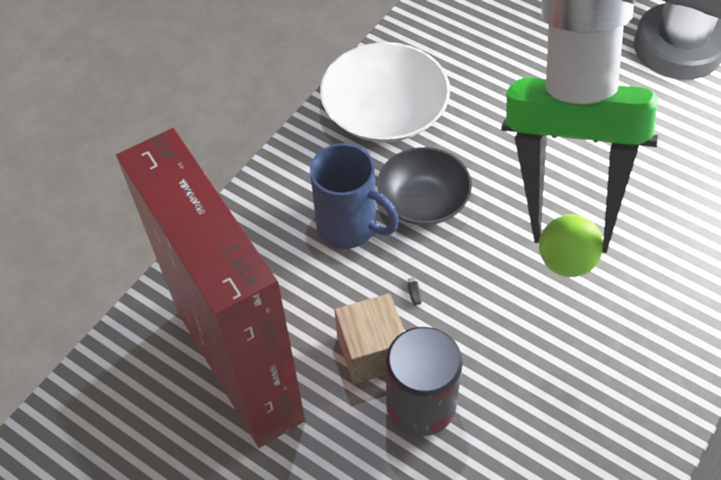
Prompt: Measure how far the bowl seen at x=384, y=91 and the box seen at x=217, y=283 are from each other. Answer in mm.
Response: 556 millimeters

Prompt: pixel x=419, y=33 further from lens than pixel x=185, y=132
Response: no

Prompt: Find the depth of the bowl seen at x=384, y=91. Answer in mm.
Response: 1224 millimeters

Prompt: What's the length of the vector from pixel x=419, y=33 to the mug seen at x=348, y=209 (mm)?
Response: 373 millimeters

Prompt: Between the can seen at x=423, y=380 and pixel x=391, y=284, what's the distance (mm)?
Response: 205 millimeters

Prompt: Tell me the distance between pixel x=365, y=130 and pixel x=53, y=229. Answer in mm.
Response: 1110 millimeters

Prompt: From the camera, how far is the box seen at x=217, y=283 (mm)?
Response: 738 millimeters

